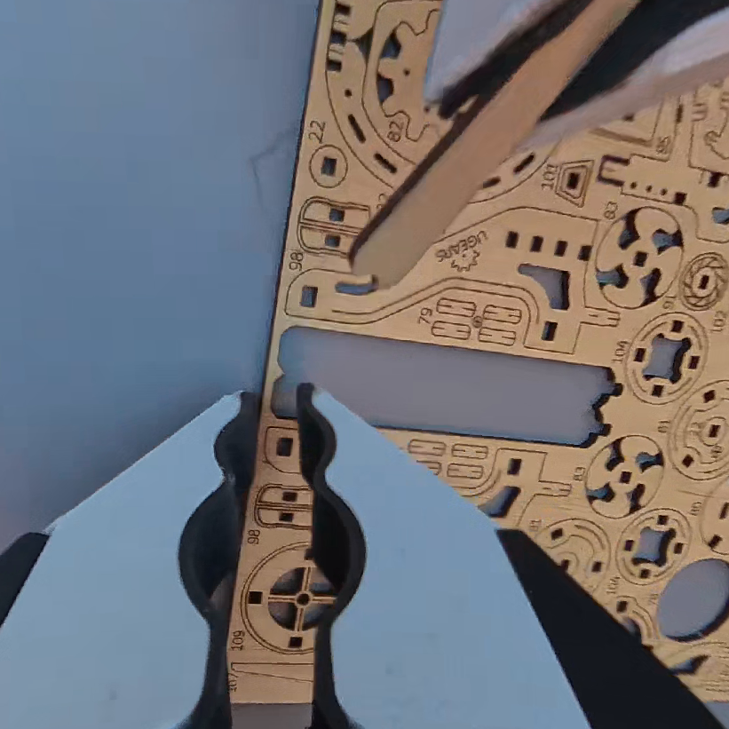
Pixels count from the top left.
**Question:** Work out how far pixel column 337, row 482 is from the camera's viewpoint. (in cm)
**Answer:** It's about 10.3 centimetres away.

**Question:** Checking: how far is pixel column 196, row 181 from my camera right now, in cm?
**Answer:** Maybe 14.2 centimetres.

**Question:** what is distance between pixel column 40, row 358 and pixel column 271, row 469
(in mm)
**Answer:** The distance is about 54 millimetres.

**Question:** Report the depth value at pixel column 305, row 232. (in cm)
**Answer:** It's 15.0 centimetres away.

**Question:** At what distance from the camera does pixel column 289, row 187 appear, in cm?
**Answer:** The camera is 15.0 centimetres from pixel column 289, row 187.

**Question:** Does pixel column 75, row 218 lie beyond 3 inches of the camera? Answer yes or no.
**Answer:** Yes

